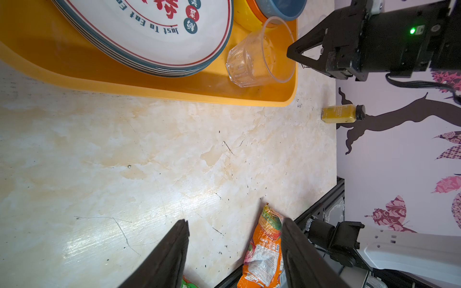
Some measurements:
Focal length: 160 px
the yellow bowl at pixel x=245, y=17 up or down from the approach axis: Up.
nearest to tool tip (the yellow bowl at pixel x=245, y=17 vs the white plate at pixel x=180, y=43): The white plate.
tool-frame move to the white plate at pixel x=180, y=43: Left 6 centimetres, up 10 centimetres and forward 17 centimetres.
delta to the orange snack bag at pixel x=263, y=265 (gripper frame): Right 7 centimetres, down 27 centimetres and forward 12 centimetres.
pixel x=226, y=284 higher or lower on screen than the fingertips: Lower.
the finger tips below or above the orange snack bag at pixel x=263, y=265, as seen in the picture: Above.
